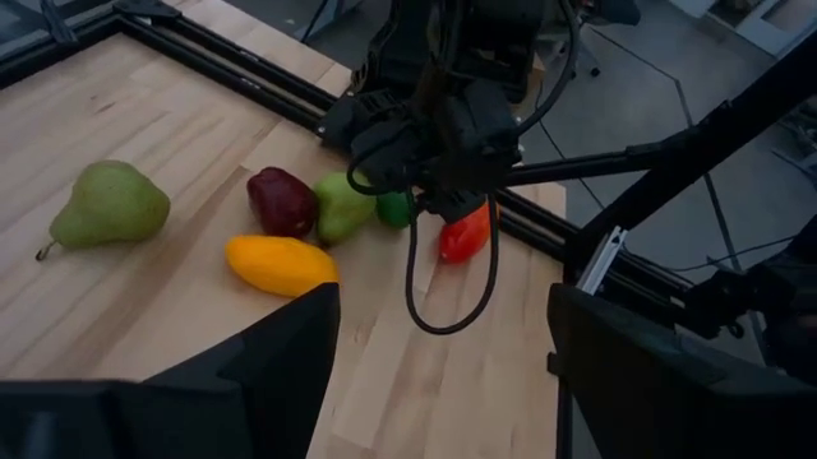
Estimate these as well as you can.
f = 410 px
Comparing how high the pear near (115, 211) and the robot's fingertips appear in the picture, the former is higher.
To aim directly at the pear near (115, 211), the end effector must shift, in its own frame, down.
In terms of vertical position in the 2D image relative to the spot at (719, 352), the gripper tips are further up.
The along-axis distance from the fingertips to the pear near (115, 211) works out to 24.9 centimeters.
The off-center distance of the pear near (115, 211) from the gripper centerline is 27.2 centimeters left.
